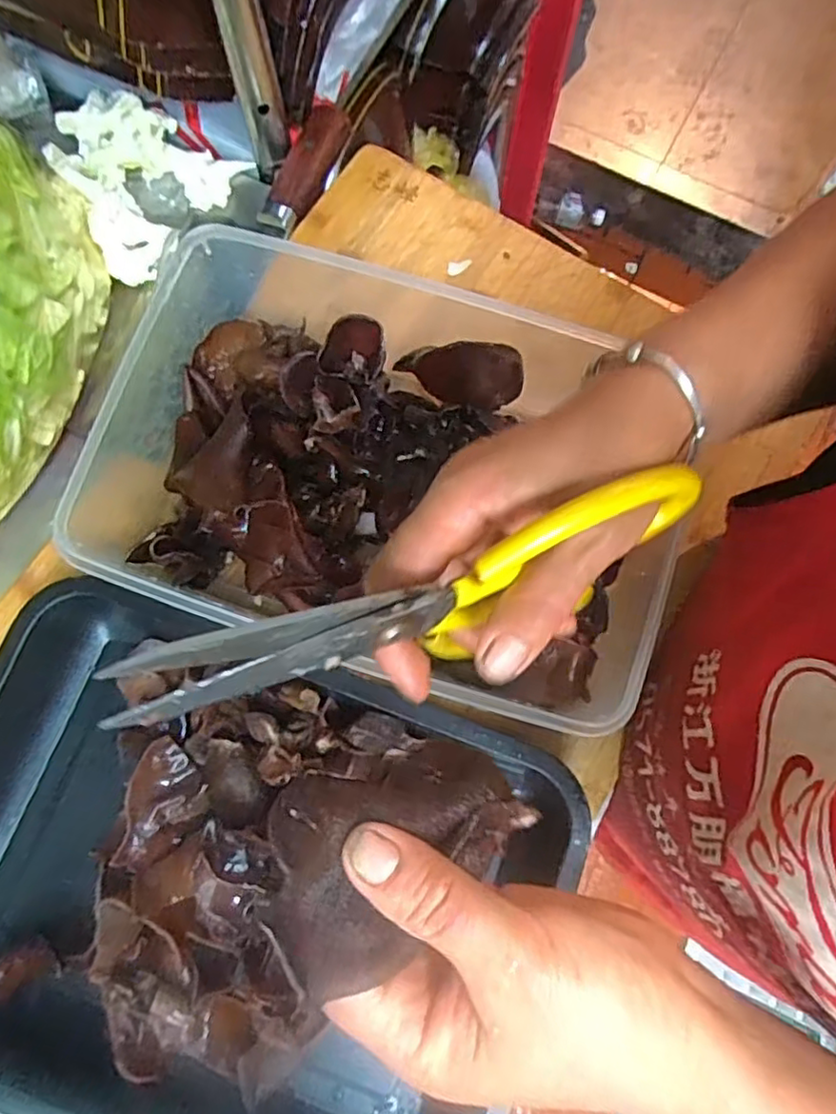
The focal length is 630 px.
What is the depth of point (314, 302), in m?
0.339
